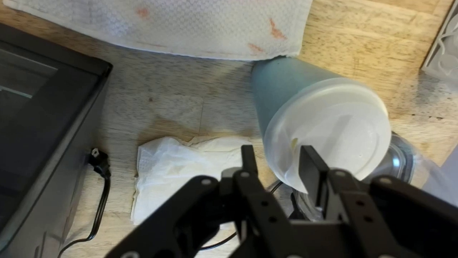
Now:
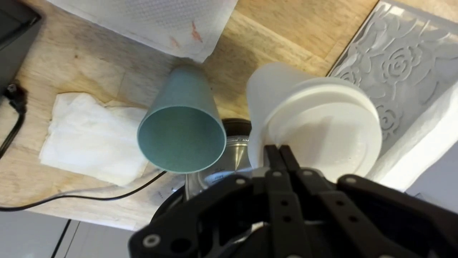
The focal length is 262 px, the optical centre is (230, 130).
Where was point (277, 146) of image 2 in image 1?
moved
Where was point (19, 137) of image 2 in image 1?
[108, 203]
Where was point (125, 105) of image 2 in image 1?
[209, 138]
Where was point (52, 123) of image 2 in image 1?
[139, 179]
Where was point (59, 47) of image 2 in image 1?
[132, 95]
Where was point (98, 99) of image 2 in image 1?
[181, 140]
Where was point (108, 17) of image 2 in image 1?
[180, 42]
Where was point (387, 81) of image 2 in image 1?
out of view
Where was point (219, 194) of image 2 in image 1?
on the gripper
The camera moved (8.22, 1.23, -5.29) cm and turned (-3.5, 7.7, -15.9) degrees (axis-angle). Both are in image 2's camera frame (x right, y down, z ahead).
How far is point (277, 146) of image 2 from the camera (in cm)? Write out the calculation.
In image 1: it moved, so can't triangulate
Estimated depth ≈ 16.4 cm
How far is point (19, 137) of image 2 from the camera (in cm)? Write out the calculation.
In image 1: (108, 203)
Lens distortion: small
Corrected for the turn = (108, 203) rotated by (3.5, -7.7, 15.9) degrees = (49, 148)
Disparity in x = 49 - 19 = 30 px
Pixels from centre = 49 - 230 = -181 px
Depth = (focal length × move right - pixels from centre × move ahead) / disparity = (262 × 8.22 - (-181) × (-5.29)) / 30 = (2153.64 - 957.49) / 30 = 1196.15 / 30 = 39.9 cm
